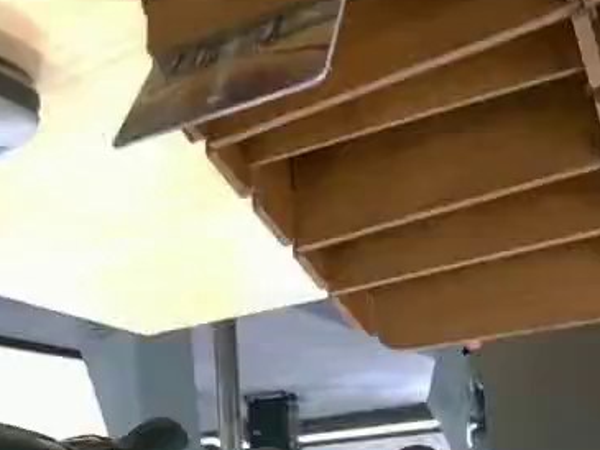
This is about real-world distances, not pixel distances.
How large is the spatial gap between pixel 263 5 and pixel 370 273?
0.108m

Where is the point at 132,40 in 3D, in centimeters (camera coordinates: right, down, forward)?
(-7.5, -8.2, 32.4)

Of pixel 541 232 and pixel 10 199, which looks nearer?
pixel 541 232

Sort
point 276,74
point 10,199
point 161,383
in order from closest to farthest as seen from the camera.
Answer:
point 276,74, point 10,199, point 161,383

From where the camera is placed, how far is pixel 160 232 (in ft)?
1.747

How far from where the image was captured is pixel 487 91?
0.202 m

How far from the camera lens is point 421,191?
0.762ft

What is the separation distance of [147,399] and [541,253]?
4.547 ft

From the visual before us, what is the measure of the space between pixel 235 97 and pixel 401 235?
110 millimetres

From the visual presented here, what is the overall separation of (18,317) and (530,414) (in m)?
3.297

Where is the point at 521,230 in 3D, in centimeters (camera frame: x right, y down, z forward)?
(7.2, 0.2, 23.5)

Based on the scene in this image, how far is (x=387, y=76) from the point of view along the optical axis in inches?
7.63

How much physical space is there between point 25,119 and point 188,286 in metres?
0.348

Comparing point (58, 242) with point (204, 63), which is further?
point (58, 242)

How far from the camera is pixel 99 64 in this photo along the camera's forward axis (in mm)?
338

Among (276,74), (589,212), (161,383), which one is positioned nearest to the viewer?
(276,74)

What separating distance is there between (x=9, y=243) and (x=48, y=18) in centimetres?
26.6

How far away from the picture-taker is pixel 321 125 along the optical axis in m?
0.223

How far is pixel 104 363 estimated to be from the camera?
1595mm

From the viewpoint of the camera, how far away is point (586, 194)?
0.747 feet

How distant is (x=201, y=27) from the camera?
0.629 feet

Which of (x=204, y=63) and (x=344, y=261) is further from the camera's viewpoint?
(x=344, y=261)

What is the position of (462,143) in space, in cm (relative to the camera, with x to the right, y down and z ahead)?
(5.1, -2.5, 23.0)
